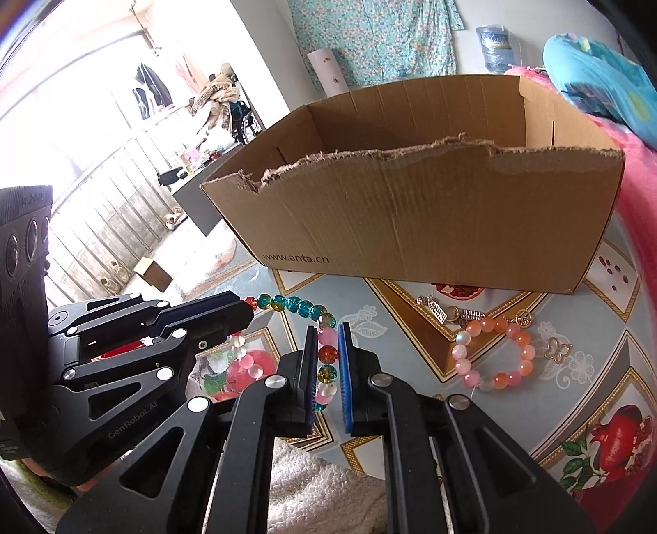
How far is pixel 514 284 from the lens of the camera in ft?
0.46

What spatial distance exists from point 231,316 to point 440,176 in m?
0.13

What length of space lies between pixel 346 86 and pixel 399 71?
45.8 centimetres

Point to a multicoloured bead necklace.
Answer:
(293, 306)

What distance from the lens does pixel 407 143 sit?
297mm

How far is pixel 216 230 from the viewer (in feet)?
1.27

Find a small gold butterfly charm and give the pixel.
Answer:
(556, 349)

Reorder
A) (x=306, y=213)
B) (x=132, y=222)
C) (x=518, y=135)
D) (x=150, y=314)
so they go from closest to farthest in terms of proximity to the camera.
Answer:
1. (x=150, y=314)
2. (x=306, y=213)
3. (x=518, y=135)
4. (x=132, y=222)

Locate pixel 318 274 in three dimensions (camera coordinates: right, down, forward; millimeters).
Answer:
(-6, 2, 232)

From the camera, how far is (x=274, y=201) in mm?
174

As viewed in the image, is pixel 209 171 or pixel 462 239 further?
pixel 209 171

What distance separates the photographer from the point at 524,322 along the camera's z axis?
0.13 m

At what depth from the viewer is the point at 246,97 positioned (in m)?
1.61

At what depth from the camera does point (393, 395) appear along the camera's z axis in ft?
0.23

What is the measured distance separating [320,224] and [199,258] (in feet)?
0.81

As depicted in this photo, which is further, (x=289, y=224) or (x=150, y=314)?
(x=289, y=224)

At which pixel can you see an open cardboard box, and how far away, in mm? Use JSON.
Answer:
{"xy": [430, 218], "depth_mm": 133}

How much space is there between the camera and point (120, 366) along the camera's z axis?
7.2cm

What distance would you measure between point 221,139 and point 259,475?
185.5 cm

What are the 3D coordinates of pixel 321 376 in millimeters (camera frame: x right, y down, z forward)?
(-2, 48, 110)

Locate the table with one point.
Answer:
[595, 370]
